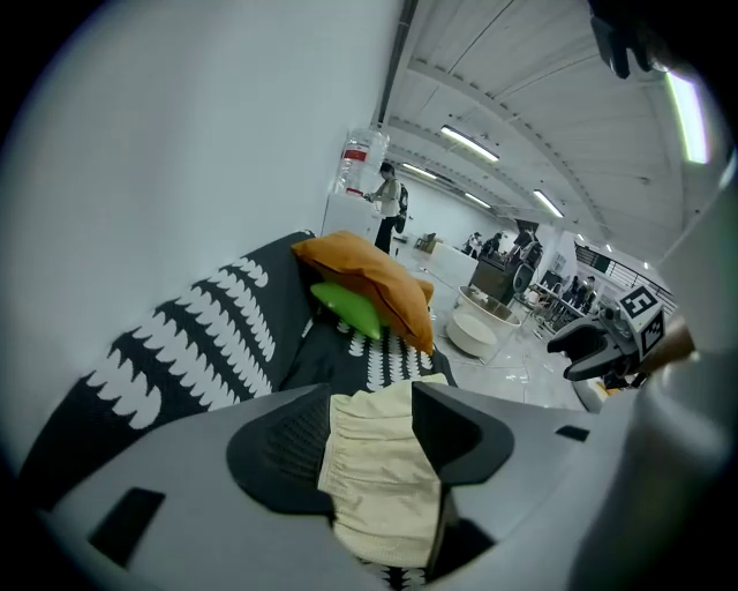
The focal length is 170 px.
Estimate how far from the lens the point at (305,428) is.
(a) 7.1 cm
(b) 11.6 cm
(a)
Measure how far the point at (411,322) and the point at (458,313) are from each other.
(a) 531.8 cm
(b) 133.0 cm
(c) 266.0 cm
(b)
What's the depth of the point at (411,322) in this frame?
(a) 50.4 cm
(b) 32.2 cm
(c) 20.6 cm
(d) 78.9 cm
(a)
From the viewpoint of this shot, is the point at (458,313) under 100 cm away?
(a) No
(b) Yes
(a)
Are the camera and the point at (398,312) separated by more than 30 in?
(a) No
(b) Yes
(a)
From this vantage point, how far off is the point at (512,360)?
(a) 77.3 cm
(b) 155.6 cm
(b)
